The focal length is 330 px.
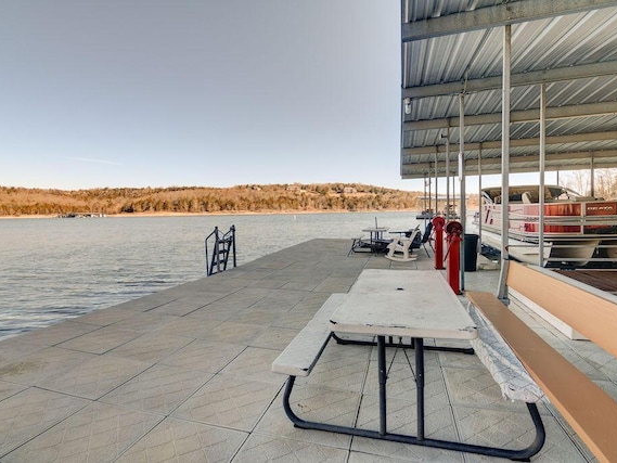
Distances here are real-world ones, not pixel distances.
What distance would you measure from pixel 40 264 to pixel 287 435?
847 inches

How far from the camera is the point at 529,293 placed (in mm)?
3102

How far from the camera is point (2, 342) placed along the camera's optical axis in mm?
3747

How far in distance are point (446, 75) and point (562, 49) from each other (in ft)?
5.64

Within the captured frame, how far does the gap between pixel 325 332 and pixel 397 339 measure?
1.43 m

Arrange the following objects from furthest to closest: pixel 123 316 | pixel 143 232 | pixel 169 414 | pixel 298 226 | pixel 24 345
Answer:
pixel 298 226, pixel 143 232, pixel 123 316, pixel 24 345, pixel 169 414

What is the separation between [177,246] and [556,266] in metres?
24.6

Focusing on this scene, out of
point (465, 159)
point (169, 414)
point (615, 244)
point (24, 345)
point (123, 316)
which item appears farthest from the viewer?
point (465, 159)

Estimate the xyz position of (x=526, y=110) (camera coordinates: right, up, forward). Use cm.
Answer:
(530, 295, 798)

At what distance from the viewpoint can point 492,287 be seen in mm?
5721

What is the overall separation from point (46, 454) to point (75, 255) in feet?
78.8

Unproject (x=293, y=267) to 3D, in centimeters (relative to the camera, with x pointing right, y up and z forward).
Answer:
(-40, -93, 854)

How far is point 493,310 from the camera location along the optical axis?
3.04 meters

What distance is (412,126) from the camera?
8975mm

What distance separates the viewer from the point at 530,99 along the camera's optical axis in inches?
287

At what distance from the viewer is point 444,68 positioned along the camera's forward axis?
5.88 m

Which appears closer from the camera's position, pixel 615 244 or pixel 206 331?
pixel 206 331

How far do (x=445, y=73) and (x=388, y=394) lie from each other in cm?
579

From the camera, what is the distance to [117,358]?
3303mm

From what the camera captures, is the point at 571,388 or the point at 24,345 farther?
the point at 24,345

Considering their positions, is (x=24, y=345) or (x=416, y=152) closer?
(x=24, y=345)

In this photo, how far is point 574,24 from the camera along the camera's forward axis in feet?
14.4

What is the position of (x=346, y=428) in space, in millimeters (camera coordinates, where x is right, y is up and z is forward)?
(238, -1241, 2061)
